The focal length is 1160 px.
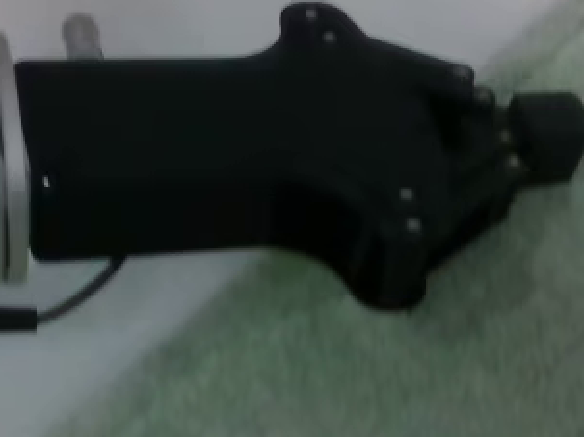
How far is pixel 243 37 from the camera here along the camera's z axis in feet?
1.240

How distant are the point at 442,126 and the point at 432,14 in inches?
3.56

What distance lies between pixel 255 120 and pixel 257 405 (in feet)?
0.255

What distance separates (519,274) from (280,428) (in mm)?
72

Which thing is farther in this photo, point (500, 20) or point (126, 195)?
point (500, 20)

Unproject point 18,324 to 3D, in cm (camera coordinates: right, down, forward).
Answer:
(-7.1, 2.8, 30.3)

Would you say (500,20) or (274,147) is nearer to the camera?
(274,147)

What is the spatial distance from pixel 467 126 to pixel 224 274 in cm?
8.2

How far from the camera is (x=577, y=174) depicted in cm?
30.9

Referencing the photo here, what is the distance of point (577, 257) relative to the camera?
29.6cm

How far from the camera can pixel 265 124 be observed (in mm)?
258

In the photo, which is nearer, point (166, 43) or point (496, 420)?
point (496, 420)

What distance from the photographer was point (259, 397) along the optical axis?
0.967ft

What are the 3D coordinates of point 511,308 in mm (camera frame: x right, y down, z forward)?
(55, 23, 292)

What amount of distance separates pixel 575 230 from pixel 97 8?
0.620ft

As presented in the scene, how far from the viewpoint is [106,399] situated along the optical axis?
305mm

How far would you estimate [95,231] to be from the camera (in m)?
0.246

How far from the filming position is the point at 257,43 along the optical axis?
0.375m

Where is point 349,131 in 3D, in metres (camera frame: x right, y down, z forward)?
(0.013, -0.019, 0.262)

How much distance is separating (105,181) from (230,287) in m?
0.083

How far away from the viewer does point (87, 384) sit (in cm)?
31.5
